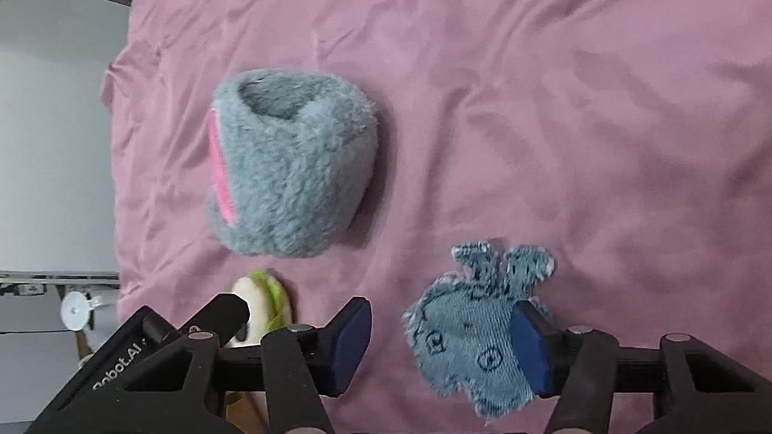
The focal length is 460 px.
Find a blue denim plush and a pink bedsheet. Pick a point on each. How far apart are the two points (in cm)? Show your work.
Blue denim plush: at (456, 326), depth ≈ 17.0 cm
Pink bedsheet: at (628, 32), depth ≈ 14.9 cm
Offset in the image plane ≈ 12.7 cm
Depth offset = 17.0 - 14.9 = 2.1 cm
Distance = √(offset in the image plane² + depth offset²) = √(12.7² + 2.1²) = 12.9 cm
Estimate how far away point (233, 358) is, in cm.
8.4
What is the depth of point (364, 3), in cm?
22.3
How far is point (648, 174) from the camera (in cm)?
14.4
